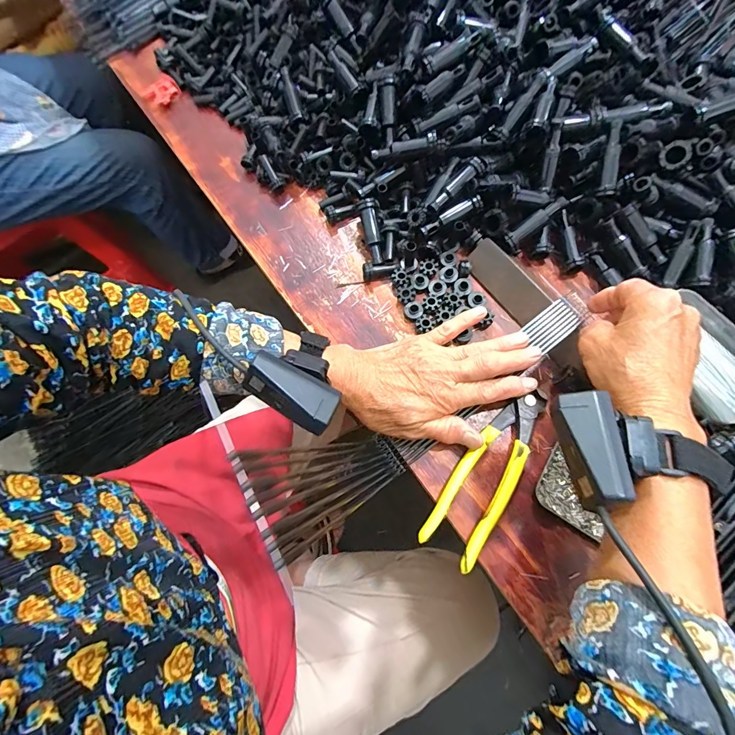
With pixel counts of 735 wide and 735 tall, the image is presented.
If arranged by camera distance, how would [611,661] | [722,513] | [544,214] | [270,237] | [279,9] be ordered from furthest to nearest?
[279,9] → [270,237] → [544,214] → [722,513] → [611,661]

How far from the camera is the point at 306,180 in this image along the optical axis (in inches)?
16.79

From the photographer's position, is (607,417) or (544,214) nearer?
(607,417)

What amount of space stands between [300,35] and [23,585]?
578mm

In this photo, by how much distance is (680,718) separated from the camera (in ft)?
0.54

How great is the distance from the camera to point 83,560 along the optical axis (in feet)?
0.69

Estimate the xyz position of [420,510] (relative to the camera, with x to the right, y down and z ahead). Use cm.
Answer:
(11.9, 31.9, 82.6)

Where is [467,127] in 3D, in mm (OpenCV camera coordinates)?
(99, -237, 365)

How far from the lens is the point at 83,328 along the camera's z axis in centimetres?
24.1

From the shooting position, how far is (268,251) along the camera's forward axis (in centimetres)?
40.5

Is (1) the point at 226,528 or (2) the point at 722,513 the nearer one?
(2) the point at 722,513

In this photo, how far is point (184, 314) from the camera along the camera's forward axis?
276 millimetres

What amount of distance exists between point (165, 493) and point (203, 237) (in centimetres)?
79.1

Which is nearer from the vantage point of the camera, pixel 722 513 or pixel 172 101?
pixel 722 513

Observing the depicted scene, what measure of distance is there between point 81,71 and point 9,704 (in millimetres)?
1136

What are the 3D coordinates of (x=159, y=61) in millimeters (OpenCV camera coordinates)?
(-278, -408, 493)

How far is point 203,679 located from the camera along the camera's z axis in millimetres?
220

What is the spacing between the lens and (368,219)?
382mm

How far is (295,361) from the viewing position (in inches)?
10.98

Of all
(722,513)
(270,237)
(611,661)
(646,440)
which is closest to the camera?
(611,661)

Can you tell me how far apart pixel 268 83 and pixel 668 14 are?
46.3cm

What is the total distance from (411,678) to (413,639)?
0.04 m

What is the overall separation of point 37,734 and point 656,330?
377 millimetres
